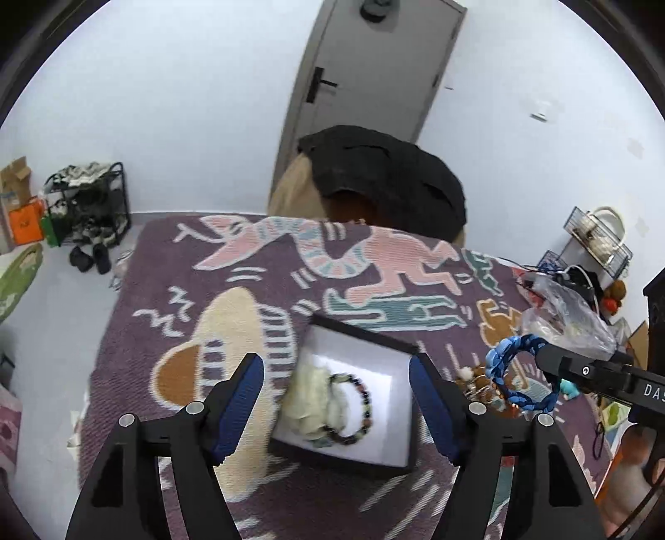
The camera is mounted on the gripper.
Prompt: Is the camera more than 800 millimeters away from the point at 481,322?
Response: No

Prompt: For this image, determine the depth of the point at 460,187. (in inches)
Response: 25.6 inches

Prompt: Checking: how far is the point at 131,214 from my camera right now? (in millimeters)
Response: 1305 millimeters

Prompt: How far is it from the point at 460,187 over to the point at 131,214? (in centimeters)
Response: 190.8 centimeters

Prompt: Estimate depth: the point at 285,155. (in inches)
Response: 55.4 inches

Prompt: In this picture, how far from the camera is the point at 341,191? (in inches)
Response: 21.4 inches

